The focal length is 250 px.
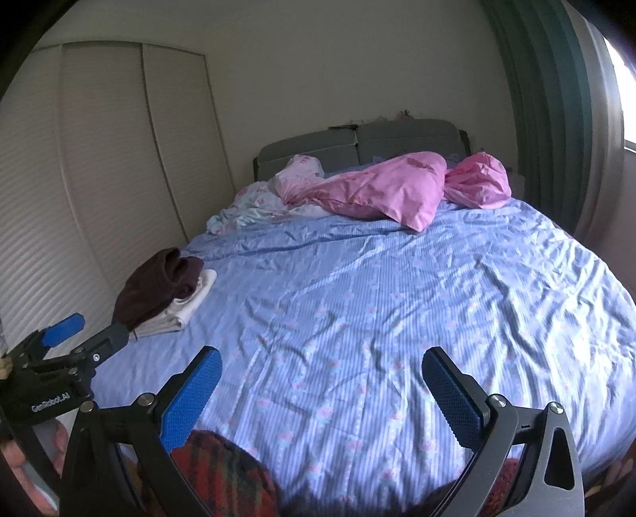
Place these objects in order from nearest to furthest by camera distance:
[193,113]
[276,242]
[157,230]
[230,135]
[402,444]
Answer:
[402,444] < [276,242] < [157,230] < [193,113] < [230,135]

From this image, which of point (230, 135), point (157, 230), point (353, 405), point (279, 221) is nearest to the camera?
point (353, 405)

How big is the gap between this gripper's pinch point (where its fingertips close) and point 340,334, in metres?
0.324

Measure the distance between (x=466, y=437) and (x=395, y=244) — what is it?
2.106 ft

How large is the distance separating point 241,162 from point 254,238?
1858 mm

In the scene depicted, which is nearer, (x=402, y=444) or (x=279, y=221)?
(x=402, y=444)

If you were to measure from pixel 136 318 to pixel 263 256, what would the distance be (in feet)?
1.477

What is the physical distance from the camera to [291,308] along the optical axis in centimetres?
53.2

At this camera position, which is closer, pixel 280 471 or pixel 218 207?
pixel 280 471

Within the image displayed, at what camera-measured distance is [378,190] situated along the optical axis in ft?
2.563

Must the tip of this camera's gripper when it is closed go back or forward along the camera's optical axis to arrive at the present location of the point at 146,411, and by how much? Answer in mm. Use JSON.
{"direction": "back", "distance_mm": 71}

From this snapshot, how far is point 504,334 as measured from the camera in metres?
0.343

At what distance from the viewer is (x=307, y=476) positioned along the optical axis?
252mm

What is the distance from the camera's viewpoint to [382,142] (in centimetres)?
175.9

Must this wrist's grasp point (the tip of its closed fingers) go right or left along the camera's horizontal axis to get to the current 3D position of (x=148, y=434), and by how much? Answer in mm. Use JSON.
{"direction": "left", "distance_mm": 53}

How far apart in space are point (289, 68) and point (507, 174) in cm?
224.8

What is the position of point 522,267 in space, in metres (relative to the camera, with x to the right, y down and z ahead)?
(0.497, -0.016, 0.454)

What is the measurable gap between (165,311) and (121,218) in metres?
1.186

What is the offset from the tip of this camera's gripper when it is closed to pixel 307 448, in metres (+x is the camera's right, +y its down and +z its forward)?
(-0.021, 0.210, 0.154)

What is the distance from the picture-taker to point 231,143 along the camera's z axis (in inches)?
86.74

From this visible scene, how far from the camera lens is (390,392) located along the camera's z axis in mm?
327

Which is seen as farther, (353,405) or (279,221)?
(279,221)

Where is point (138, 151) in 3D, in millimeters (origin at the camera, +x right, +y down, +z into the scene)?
(-1315, -882, 1232)

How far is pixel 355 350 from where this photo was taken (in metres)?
0.405

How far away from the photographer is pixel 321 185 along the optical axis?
3.216 ft

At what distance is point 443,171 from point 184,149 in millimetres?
2010

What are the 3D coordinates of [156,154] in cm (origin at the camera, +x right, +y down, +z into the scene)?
(-127.0, -92.3, 140.8)
